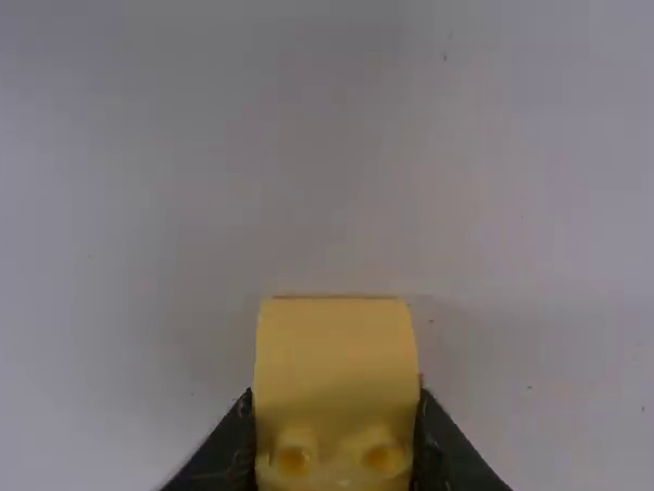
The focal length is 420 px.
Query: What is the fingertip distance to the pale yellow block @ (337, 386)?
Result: 1.8 centimetres.
